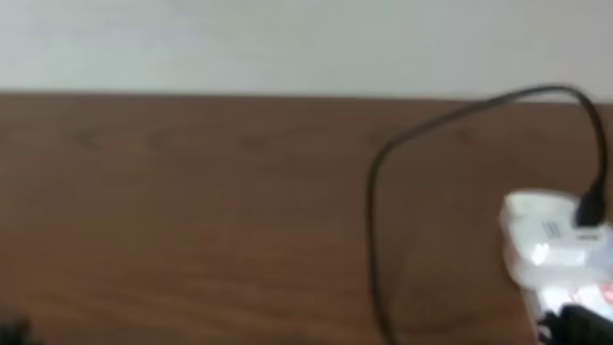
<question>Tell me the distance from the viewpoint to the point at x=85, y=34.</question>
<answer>From the viewpoint of this photo, the point at x=85, y=34 is 0.621 meters away.</answer>
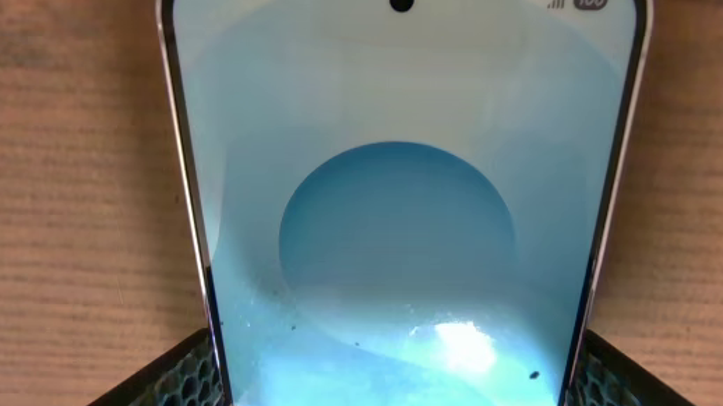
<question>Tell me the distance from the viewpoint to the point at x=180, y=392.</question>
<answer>From the viewpoint of this photo, the point at x=180, y=392 is 0.082 meters away.</answer>
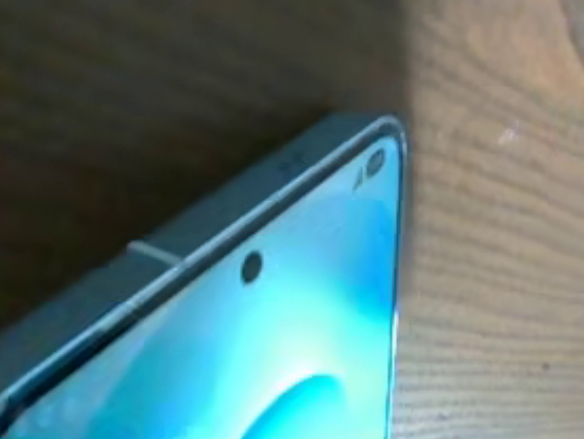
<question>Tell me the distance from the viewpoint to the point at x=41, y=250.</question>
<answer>From the viewpoint of this photo, the point at x=41, y=250 is 0.075 meters away.</answer>
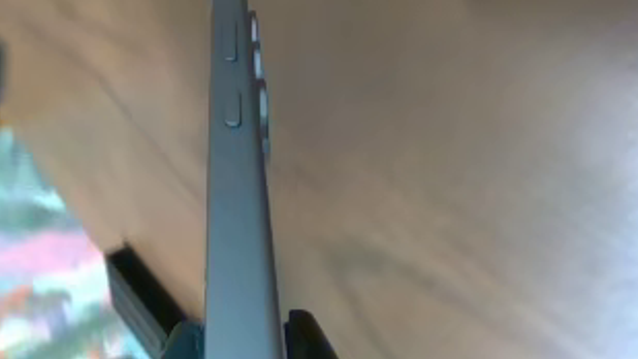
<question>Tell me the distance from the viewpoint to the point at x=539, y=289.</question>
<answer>From the viewpoint of this photo, the point at x=539, y=289 is 0.212 meters away.</answer>
